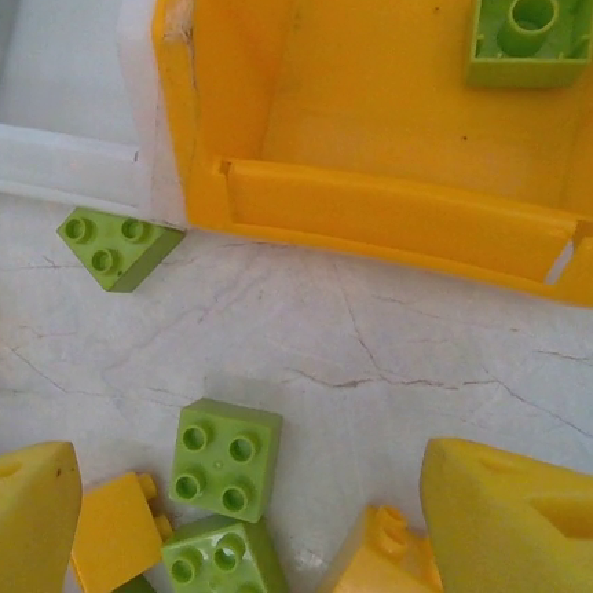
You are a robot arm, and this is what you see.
Would shifting the green lego seen at 119,248 to the left, in the camera's view, reduce its clearance from the stray green brick seen at 220,555? No.
If the image were flipped horizontally, which would be further left, the green lego seen at 119,248 or the stray green brick seen at 220,555? The stray green brick.
